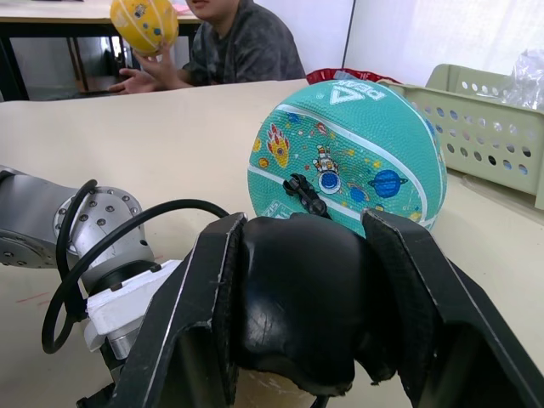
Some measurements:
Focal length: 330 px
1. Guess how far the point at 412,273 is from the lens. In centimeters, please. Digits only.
6.3
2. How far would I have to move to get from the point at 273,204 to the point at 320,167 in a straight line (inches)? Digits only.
2.3
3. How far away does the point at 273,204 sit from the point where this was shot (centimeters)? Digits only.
29.2
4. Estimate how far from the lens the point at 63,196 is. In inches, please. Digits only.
9.5
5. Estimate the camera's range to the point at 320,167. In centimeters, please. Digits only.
25.8
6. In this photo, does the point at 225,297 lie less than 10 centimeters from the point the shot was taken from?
Yep.
